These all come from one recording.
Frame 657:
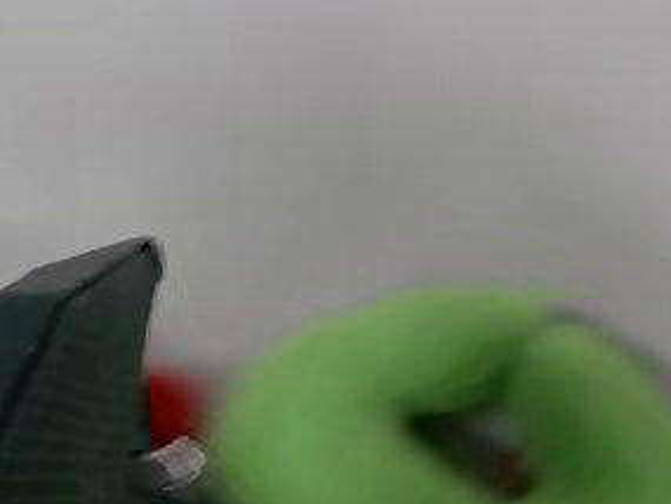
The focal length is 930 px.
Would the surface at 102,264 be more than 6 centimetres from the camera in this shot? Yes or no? yes
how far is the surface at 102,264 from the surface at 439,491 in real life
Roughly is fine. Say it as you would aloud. seven centimetres
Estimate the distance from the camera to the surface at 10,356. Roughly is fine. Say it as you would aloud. seven centimetres
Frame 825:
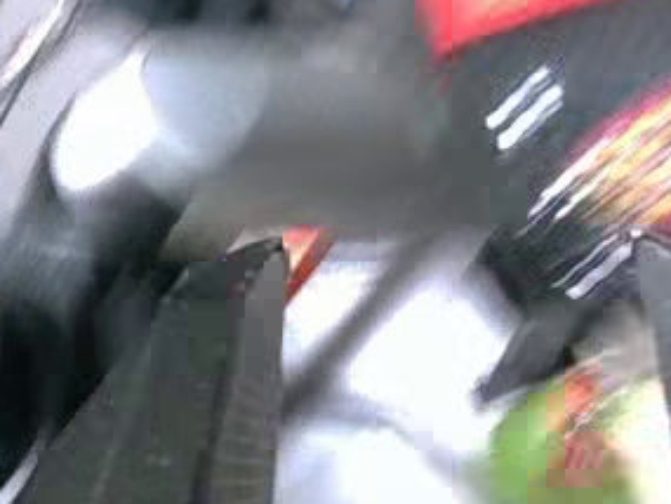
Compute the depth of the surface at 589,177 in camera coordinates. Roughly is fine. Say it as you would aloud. seventeen centimetres
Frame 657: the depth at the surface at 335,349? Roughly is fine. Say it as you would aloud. fifteen centimetres
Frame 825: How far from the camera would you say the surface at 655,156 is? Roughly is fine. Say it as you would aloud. seventeen centimetres
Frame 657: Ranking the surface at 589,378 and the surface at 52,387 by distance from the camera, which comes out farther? the surface at 589,378
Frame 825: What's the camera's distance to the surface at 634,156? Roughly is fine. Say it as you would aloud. seventeen centimetres
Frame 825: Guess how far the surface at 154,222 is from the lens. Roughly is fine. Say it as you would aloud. forty centimetres
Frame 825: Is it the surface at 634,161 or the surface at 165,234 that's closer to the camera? the surface at 634,161
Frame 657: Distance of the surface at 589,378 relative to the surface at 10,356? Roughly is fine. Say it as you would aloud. ten centimetres
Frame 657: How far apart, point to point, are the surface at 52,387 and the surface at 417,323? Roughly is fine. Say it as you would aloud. eight centimetres
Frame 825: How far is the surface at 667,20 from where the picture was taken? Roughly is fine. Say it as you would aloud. seventeen centimetres
